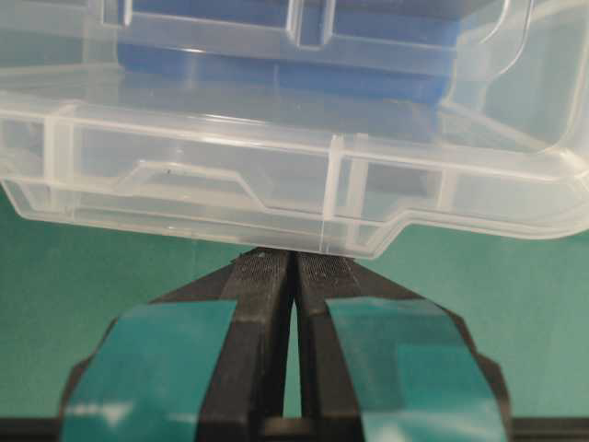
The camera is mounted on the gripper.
the surface at <579, 327> camera range (cm): 30.3
depth to the surface at <515, 393> (cm): 31.3
the surface at <515, 393> to the surface at <219, 257> dist (cm): 17.5
the surface at <437, 238> depth (cm): 30.1
camera-to-surface at <43, 328> distance (cm): 32.9
3D distance between the surface at <43, 328> and the surface at <579, 327> (cm): 29.0
the surface at <159, 287> distance from lens (cm): 31.9
the surface at <91, 284> camera depth (cm): 32.2
